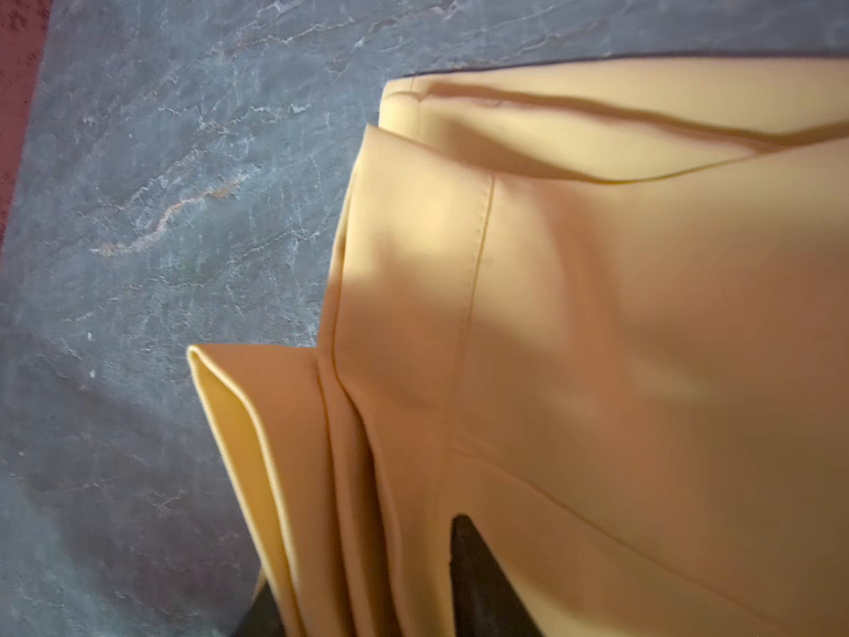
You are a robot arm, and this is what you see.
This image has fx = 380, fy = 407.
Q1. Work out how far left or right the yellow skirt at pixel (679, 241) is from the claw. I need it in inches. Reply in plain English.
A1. The lateral shift required before the jaws line up with the yellow skirt at pixel (679, 241) is 3.4 in to the right.

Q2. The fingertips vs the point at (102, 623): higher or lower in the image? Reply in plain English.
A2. In the image, the fingertips appear higher than the point at (102, 623).

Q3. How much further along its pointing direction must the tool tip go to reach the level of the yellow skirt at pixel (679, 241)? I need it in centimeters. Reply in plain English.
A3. Measured along the approach axis, the fingertips are short of the yellow skirt at pixel (679, 241) by 4.3 cm.

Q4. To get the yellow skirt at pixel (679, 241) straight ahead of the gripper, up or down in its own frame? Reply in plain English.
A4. In gripper coordinates, pointing straight at the yellow skirt at pixel (679, 241) requires the gripper to move up.

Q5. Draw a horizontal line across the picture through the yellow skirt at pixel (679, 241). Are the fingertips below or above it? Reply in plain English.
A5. The fingertips appear below the yellow skirt at pixel (679, 241) in the picture.

